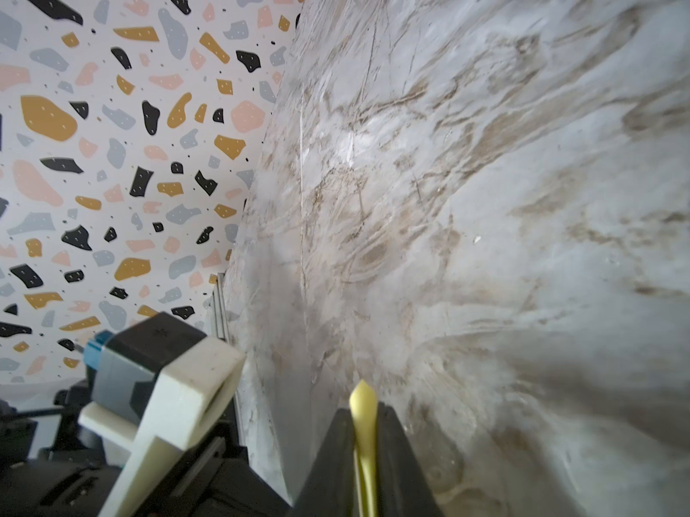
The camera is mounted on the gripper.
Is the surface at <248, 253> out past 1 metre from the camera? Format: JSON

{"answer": false}

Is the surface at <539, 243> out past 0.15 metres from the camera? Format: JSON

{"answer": false}

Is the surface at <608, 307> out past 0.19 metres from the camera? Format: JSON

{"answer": false}

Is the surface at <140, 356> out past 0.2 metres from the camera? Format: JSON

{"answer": false}

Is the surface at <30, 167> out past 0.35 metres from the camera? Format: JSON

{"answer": true}

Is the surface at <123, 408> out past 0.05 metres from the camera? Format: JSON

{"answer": true}

